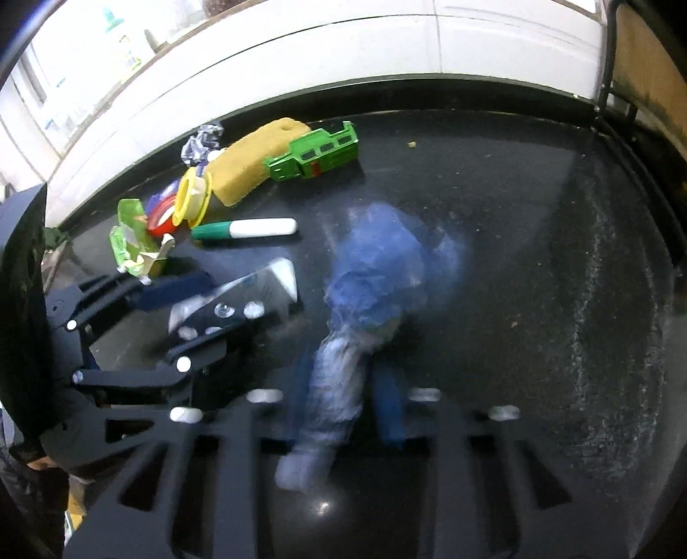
Q1. distance the spot at pixel (494, 303) and the crinkled blue-and-silver foil wrapper at (365, 292)
Report lengths in metres. Just the number.
A1. 0.081

Q2. How far is the spot at pixel (142, 194) from where the picture was taken, in metres? Just the number.
A2. 0.307

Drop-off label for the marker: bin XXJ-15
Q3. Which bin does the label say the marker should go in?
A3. Bin XXJ-15

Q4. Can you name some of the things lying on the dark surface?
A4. Green toy vehicle, yellow sponge-like block, marker, tape-like rings, crumpled wrappers

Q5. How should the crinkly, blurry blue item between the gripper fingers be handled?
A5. Hold it gently but securely, since it looks soft and thin and could tear or slip.

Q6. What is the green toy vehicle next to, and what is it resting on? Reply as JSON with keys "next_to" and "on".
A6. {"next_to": "yellow sponge-like block", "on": "black countertop"}

Q7. closer one? the crinkled blue-and-silver foil wrapper at (365, 292) / the spot at pixel (255, 202)
A7. crinkled blue-and-silver foil wrapper at (365, 292)

